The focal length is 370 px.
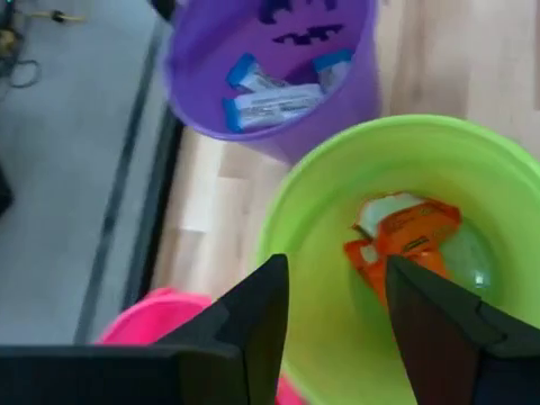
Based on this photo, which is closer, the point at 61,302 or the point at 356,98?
the point at 356,98

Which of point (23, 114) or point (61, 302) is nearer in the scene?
point (61, 302)

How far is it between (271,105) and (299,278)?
0.478 feet

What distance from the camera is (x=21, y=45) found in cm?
234.8

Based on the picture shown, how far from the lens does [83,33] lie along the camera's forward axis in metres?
2.097

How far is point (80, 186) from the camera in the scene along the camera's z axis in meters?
1.810

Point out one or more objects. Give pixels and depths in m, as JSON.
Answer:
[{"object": "green cup", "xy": [437, 181], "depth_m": 0.220}]

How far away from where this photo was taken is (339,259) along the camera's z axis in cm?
26.1

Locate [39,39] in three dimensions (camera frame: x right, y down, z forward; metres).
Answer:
(-1.346, -0.957, 2.275)

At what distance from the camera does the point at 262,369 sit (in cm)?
7.2

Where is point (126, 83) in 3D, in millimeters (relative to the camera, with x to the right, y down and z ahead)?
(-688, -575, 1835)

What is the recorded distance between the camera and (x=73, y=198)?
1.809 metres

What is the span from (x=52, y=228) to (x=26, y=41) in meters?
1.285

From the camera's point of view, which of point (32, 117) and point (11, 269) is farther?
point (32, 117)

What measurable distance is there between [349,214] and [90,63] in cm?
214.9

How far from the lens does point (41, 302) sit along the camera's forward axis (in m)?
1.754

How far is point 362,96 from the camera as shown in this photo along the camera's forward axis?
22.3 centimetres

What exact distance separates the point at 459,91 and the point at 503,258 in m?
0.133
